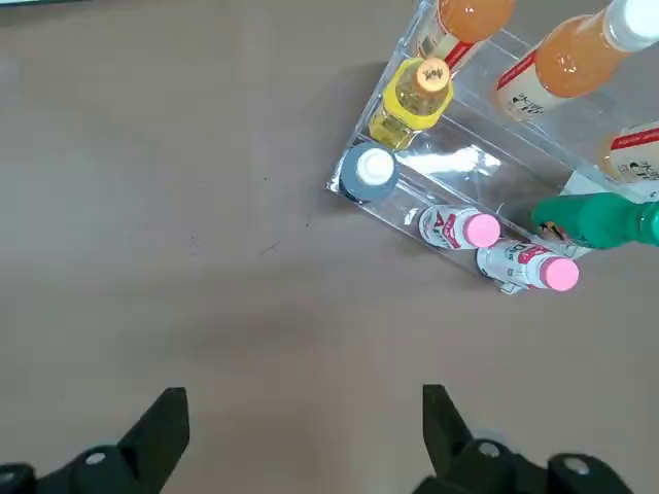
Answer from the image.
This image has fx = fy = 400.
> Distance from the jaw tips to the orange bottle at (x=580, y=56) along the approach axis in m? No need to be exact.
About 0.18m along the axis.
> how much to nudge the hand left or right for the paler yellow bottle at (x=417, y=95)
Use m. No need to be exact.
About 0.08m right, I think.
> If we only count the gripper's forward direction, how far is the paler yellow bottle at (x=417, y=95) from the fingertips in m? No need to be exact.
Approx. 0.22m.
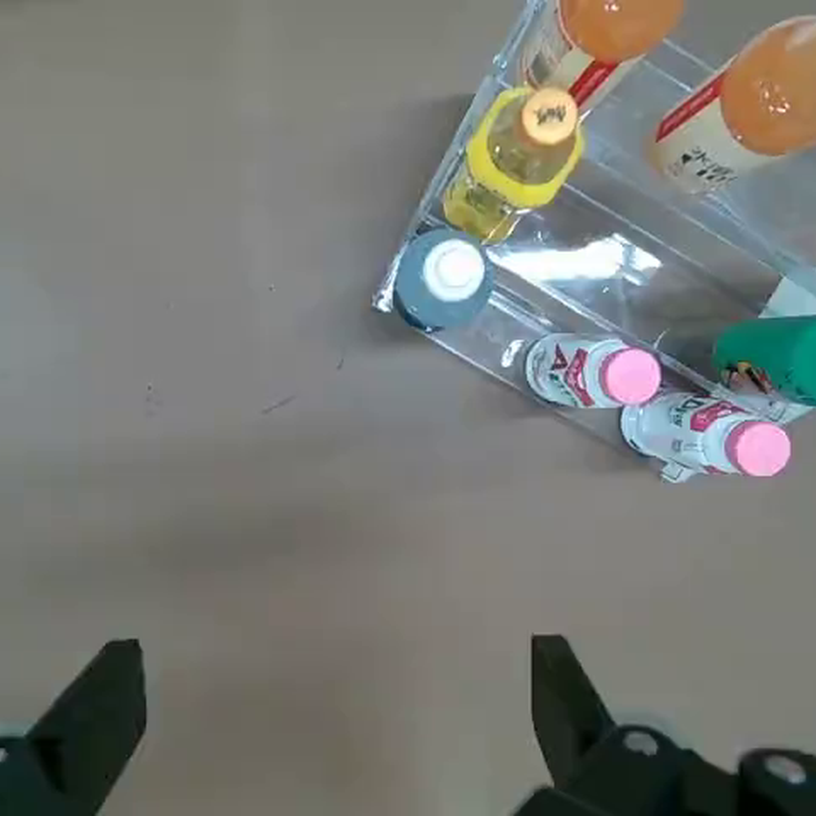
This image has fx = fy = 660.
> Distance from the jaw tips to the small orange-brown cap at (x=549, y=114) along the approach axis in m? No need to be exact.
About 0.20m along the axis.
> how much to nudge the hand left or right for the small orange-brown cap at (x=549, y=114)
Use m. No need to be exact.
About 0.09m right, I think.
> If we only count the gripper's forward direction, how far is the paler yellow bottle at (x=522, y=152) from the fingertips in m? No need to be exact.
Approx. 0.21m.
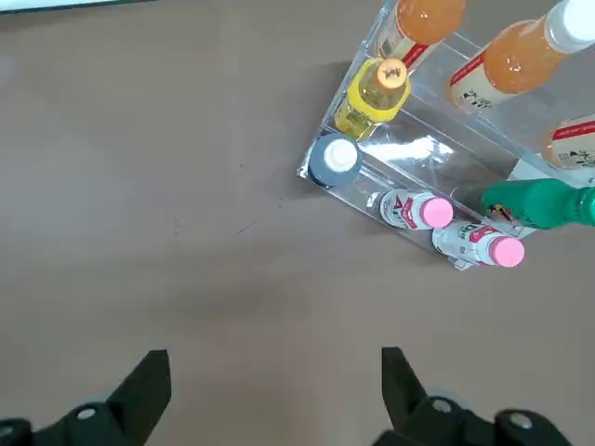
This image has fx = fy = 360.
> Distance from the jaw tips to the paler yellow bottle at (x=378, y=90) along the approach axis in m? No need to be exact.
About 0.22m along the axis.
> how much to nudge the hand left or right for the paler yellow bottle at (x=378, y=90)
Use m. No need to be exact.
About 0.09m right, I think.
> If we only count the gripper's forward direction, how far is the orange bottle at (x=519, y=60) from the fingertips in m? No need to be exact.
Approx. 0.18m.
